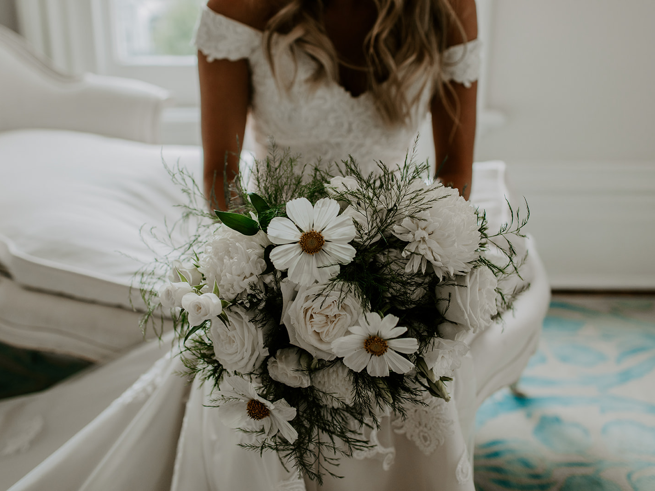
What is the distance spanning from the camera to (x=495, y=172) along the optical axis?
1.44 metres

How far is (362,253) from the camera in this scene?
1.71 ft

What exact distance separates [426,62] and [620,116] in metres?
1.50

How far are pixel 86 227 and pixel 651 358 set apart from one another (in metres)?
1.76

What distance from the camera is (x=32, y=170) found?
1.15m

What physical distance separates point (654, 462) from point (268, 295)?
1.19 metres

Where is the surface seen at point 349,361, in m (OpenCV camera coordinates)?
(0.02, 0.11, 0.49)

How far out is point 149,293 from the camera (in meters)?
0.72

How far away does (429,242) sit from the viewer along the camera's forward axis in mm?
491

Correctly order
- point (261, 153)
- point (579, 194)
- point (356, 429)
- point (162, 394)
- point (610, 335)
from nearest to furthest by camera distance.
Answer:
point (356, 429) < point (162, 394) < point (261, 153) < point (610, 335) < point (579, 194)

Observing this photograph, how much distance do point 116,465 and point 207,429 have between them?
0.14 m

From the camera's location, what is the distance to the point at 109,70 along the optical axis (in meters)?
2.22

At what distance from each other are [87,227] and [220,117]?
13.7 inches

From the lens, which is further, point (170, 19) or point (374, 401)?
point (170, 19)

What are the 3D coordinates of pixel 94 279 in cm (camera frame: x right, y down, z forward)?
(-43, 6, 93)

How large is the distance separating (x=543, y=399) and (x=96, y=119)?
169 centimetres

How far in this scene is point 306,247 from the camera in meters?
0.48

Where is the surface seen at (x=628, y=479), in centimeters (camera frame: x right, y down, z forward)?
(69, 53, 119)

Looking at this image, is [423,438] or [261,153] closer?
[423,438]

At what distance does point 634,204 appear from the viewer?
2165 mm

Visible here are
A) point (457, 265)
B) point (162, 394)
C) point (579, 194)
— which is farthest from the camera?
point (579, 194)

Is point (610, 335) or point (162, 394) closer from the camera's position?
point (162, 394)

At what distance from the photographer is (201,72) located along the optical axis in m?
1.04
